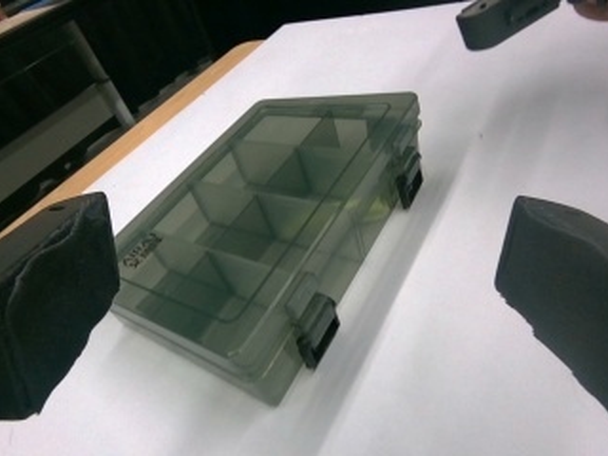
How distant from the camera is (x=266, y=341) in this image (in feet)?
0.553

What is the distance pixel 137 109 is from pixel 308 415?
2334mm

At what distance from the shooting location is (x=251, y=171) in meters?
0.317

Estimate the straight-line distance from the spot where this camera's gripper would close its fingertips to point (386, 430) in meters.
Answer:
0.104

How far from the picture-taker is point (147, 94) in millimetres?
2195

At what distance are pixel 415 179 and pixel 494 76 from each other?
0.162 m

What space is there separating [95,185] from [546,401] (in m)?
0.405

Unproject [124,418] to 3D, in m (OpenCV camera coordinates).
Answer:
(-0.094, 0.100, 0.207)

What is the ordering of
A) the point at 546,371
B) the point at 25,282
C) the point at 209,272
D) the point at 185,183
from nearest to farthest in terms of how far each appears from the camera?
1. the point at 25,282
2. the point at 546,371
3. the point at 209,272
4. the point at 185,183

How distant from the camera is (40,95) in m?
1.715

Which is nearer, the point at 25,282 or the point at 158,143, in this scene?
the point at 25,282

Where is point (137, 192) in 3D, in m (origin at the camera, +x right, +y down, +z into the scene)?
(-0.154, -0.033, 0.371)

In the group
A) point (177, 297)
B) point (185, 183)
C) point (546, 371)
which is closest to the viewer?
point (546, 371)

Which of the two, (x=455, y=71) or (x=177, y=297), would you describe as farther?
(x=455, y=71)

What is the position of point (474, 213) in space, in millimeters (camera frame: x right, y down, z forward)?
(100, -8, 249)

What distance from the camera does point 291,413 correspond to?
18.9 centimetres

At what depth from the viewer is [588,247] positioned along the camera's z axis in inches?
2.82

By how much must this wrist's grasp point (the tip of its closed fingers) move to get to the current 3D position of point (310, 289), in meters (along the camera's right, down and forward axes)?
(0.000, 0.021, 0.069)

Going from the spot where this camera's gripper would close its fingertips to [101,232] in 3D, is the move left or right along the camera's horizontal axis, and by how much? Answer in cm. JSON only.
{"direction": "left", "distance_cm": 4.6}

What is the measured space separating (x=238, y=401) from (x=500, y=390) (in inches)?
4.61

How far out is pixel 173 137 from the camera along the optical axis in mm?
437

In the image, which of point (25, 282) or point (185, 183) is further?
point (185, 183)

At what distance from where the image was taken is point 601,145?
10.39 inches

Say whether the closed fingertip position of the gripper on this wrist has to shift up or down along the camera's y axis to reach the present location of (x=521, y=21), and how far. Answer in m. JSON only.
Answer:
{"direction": "up", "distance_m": 0.101}

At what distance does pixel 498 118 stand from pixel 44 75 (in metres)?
1.981

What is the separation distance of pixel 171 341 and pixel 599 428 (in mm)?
176

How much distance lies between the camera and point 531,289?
0.086 meters
